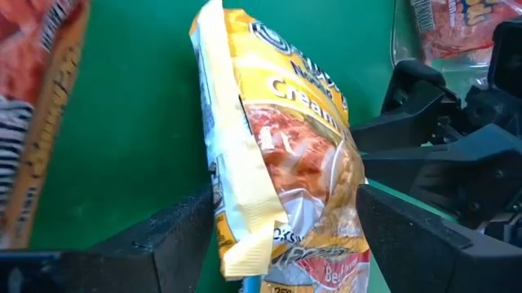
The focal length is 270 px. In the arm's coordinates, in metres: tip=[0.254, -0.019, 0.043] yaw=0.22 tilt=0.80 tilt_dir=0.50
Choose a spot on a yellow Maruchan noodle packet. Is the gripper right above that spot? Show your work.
Yellow Maruchan noodle packet: at (285, 163)
Spot straight below the gripper: (287, 194)
Error right in the picture ≈ -0.011 m
Error up in the picture ≈ 0.016 m
Picture right, in the arm's axes = (cos(yaw), sin(yaw)) = (cos(0.22), sin(0.22)) = (0.976, 0.218)
Picture up, in the arm's axes = (-sin(yaw), cos(yaw)) = (-0.218, 0.976)
Move = error right · picture right + error up · picture up = -0.011 · (0.976, 0.218) + 0.016 · (-0.218, 0.976) = (-0.014, 0.013) m
New position = tip + move = (0.254, -0.019) + (-0.014, 0.013) = (0.240, -0.006) m
Distance to move = √((-0.014)² + 0.013²) = 0.019 m
Lined up (within 0.02 m)? 0.019 < 0.02, so yes
